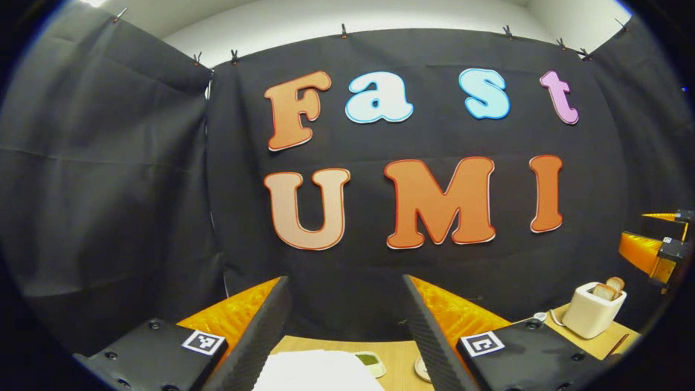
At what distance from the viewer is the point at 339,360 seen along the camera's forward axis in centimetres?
39.8

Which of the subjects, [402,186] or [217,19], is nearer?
[402,186]

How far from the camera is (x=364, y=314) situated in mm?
758

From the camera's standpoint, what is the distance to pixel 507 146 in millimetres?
632

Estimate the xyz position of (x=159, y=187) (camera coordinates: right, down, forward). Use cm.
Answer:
(-64.5, -2.1, 63.1)

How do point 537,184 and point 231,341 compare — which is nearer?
point 231,341

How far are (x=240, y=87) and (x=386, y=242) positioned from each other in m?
0.96

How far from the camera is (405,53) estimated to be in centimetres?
74.5

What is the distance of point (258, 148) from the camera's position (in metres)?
0.88

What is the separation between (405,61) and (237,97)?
28.92 inches

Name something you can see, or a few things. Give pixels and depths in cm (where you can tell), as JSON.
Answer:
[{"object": "wooden table", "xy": [411, 389]}, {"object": "small green-topped dish", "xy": [368, 360], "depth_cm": 55.2}, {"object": "white toaster-like box", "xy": [592, 310]}]

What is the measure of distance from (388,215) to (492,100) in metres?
0.58

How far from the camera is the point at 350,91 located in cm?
78.6

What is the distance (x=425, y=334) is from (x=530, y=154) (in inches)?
31.11

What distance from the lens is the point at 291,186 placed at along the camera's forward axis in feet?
2.74

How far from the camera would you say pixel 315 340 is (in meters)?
0.70

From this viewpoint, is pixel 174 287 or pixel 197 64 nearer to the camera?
pixel 174 287

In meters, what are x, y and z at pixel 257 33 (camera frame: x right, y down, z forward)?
(-0.597, -1.205, 1.146)
